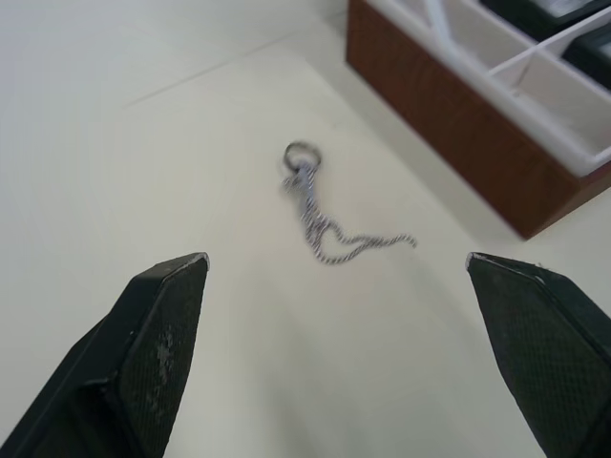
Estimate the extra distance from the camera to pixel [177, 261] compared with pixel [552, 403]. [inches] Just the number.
1.0
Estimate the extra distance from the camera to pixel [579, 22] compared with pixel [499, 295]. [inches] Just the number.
5.7
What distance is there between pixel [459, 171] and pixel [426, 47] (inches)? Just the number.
2.7
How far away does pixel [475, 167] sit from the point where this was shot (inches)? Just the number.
7.8
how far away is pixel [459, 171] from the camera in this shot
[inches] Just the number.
8.3
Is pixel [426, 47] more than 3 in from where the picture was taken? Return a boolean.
true
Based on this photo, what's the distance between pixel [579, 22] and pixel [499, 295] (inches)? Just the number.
9.4
